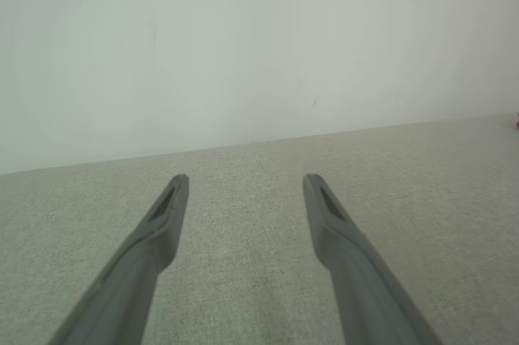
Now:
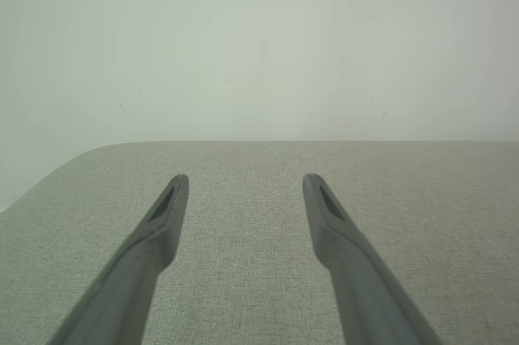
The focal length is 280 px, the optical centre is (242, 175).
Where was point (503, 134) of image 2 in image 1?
[436, 110]
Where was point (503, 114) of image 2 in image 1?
[434, 89]
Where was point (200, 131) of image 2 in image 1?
[88, 147]
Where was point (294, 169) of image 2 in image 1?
[201, 202]
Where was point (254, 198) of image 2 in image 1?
hidden
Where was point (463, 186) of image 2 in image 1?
[435, 195]
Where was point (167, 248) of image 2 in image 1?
on the gripper
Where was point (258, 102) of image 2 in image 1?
[160, 100]
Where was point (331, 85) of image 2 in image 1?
[249, 72]
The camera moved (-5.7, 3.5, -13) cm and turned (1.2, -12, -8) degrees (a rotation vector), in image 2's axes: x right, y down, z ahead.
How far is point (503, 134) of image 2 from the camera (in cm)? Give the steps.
Match in image 1: (436, 110)
Lens distortion: too large to triangulate
Estimated depth ≈ 62.5 cm
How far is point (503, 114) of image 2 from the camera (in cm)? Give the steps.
Match in image 1: (434, 89)
Lens distortion: too large to triangulate
Estimated depth ≈ 60.6 cm
